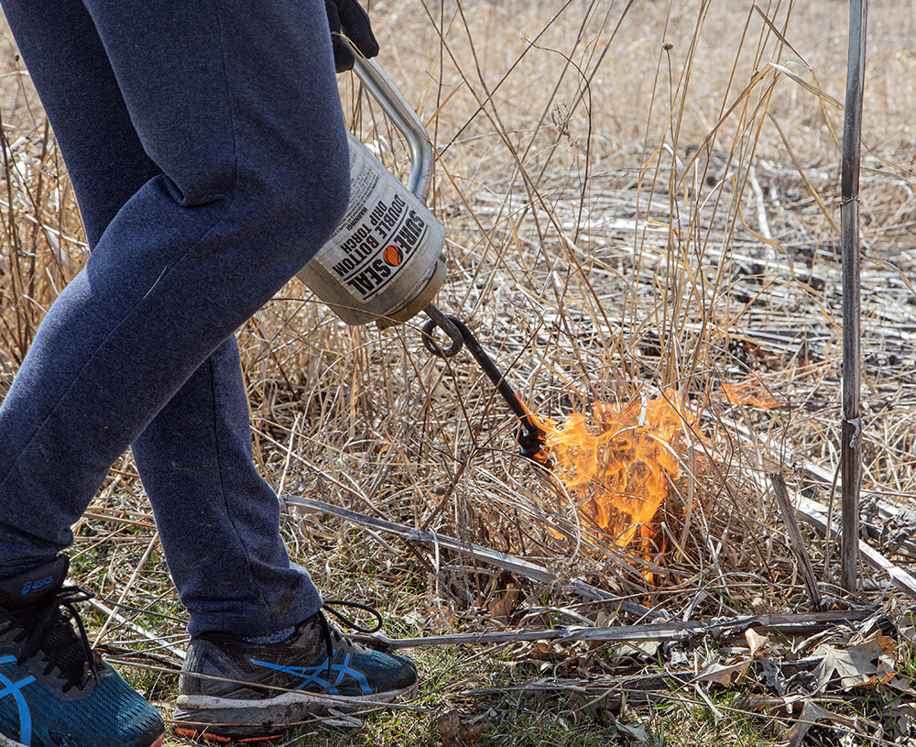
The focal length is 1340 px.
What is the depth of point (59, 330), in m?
1.273
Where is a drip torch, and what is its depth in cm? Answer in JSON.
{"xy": [400, 248], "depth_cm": 156.3}
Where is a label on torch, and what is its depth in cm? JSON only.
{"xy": [374, 229], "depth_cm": 153.9}
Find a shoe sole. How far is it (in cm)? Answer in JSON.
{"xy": [264, 714], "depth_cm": 153.4}
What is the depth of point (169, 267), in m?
1.249
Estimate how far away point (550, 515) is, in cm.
181.7
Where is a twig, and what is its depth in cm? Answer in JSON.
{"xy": [643, 631], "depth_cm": 161.4}
